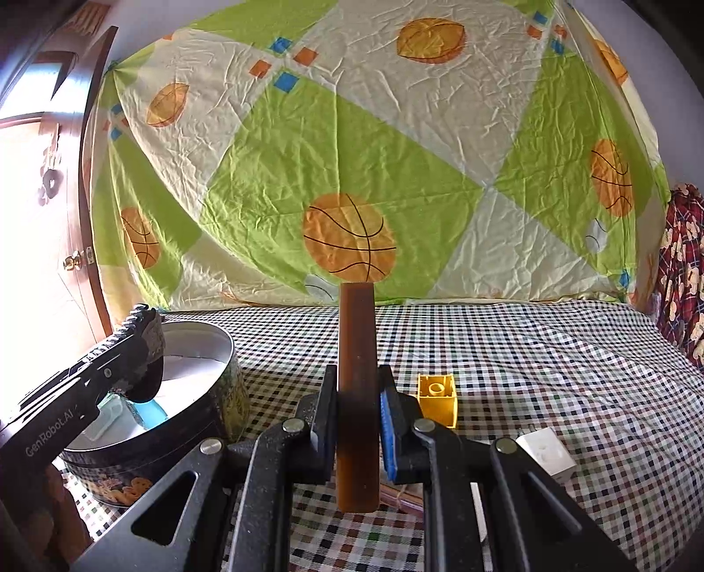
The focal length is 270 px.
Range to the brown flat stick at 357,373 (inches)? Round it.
4 inches
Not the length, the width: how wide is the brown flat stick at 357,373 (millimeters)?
16 millimeters
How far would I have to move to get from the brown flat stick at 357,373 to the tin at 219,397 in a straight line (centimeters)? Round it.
15 centimeters
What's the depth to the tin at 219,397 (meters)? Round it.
0.19 meters
